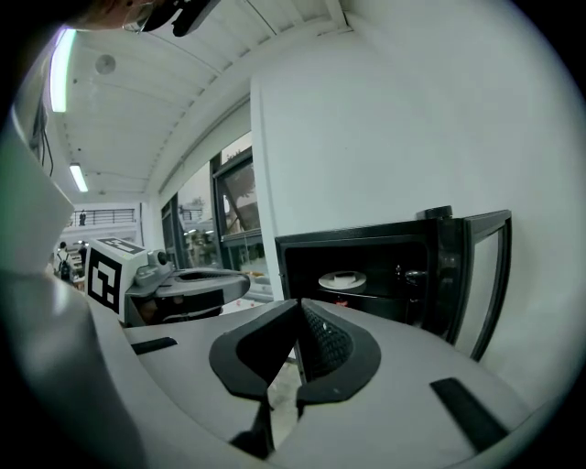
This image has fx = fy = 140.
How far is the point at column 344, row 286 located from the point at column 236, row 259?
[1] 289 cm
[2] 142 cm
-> [2] 142 cm
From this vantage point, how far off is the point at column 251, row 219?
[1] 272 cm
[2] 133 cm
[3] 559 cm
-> [2] 133 cm
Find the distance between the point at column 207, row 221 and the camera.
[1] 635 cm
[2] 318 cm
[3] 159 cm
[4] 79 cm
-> [3] 159 cm
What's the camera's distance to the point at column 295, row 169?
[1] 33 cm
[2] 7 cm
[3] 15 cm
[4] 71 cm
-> [4] 71 cm
